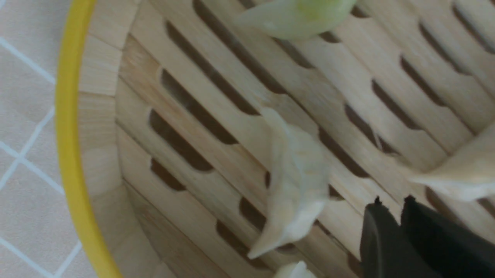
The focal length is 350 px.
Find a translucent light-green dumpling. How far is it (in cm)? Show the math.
Location: (291, 19)
Edges: (236, 19), (343, 19)
Size in pixels = 343 − 236 = 107 px
Physical size ≈ 4.2 cm
Distance from the camera = focal length × physical size ÷ size in pixels = 350 × 4.2 ÷ 107 = 13.7 cm
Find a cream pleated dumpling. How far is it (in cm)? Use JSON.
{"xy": [298, 189], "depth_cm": 13.1}
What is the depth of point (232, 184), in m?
0.145
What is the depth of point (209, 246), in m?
0.147
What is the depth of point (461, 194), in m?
0.135
